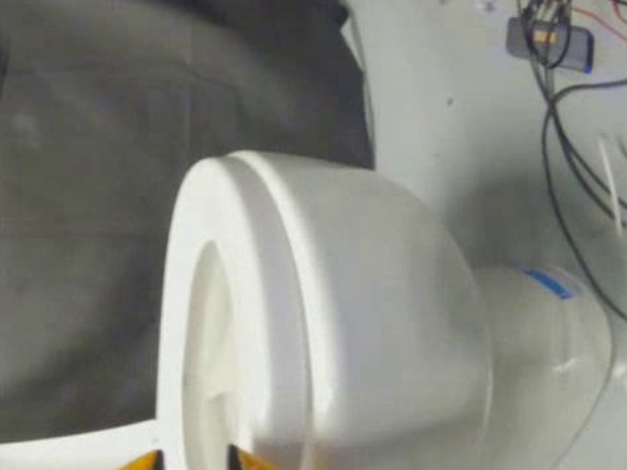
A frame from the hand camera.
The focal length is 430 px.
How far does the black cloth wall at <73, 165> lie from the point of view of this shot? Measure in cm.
60.3 cm
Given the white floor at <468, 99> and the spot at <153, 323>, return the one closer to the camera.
The white floor at <468, 99>
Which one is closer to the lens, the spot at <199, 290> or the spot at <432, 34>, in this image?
The spot at <199, 290>
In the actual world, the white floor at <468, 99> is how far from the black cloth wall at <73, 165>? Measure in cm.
58.2 cm
